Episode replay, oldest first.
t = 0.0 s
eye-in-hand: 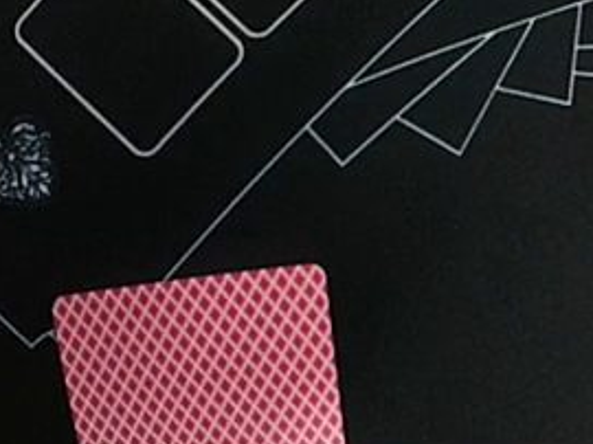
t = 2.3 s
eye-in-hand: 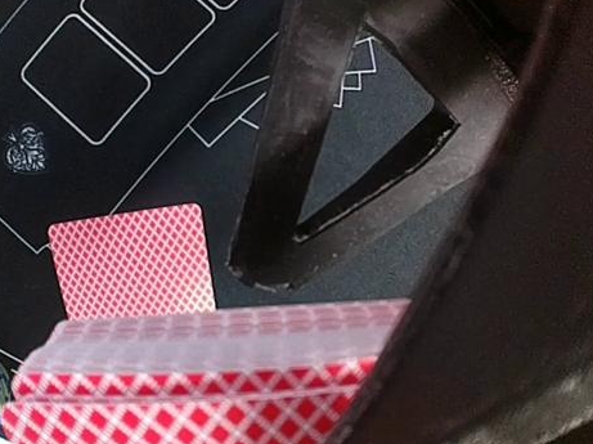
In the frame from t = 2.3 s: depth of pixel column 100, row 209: 15.7 cm
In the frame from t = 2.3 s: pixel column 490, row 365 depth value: 2.4 cm
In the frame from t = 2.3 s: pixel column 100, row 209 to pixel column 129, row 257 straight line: 2.2 cm
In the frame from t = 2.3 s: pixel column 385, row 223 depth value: 9.6 cm
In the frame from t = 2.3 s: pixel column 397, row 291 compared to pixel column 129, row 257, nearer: Pixel column 129, row 257
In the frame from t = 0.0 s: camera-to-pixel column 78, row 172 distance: 16.3 cm
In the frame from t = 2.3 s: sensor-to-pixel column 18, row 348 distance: 15.9 cm
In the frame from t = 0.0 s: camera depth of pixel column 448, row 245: 16.3 cm
